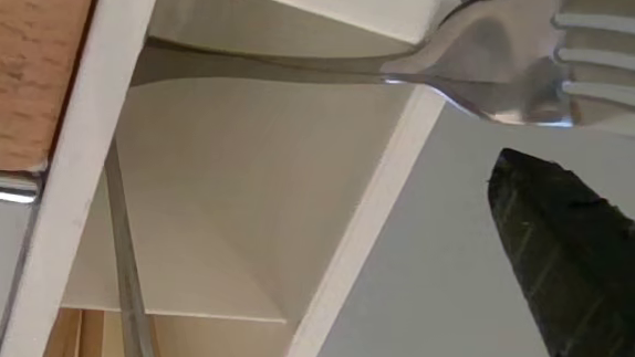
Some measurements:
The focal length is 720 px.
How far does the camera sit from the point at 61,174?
13.1 cm.

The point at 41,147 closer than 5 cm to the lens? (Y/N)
N.

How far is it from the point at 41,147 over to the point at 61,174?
0.7 cm.

